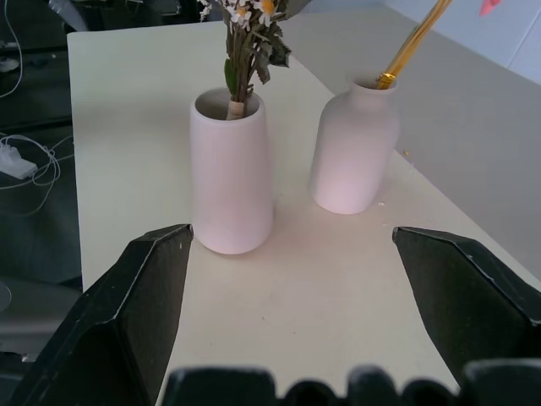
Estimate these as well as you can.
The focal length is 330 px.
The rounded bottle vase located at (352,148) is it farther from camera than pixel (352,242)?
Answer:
No.
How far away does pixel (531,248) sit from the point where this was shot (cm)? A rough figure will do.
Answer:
35 cm.
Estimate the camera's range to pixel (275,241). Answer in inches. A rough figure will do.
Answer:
13 in.
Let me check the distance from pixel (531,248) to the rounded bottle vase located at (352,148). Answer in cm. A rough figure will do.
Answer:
24 cm.
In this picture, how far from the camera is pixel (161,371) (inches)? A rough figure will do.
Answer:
3 in.
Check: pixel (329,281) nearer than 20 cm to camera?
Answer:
No.
